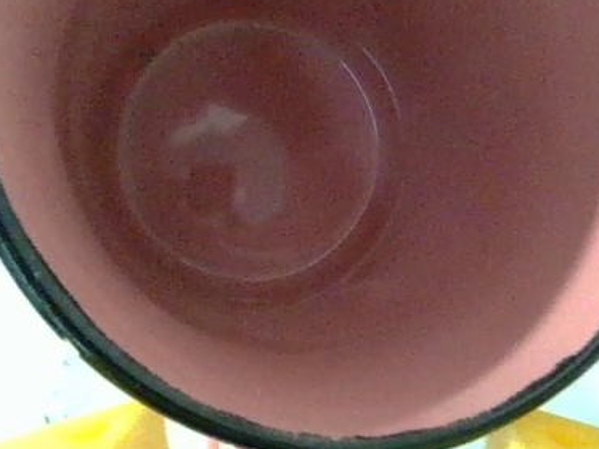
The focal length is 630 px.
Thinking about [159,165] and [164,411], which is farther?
[159,165]

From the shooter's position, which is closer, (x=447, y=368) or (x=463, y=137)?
(x=447, y=368)

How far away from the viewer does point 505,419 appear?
0.070 m

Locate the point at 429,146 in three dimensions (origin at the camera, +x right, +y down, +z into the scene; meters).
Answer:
(0.031, -0.019, 0.149)

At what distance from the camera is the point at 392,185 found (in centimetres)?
17.0

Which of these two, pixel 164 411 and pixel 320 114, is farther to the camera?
pixel 320 114

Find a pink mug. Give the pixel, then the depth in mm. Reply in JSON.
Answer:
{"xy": [325, 122], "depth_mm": 175}

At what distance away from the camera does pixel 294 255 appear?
17.4cm

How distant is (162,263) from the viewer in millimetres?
162

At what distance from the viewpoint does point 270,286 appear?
170mm

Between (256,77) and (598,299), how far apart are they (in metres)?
0.117

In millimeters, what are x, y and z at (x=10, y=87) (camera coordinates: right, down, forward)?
(-33, -16, 72)

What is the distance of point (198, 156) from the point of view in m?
0.170

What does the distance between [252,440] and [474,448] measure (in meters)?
0.153

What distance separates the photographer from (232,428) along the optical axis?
0.064m

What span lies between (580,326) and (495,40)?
0.059m

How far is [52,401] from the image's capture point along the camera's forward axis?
172 millimetres

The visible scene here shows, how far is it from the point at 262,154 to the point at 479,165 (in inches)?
2.65
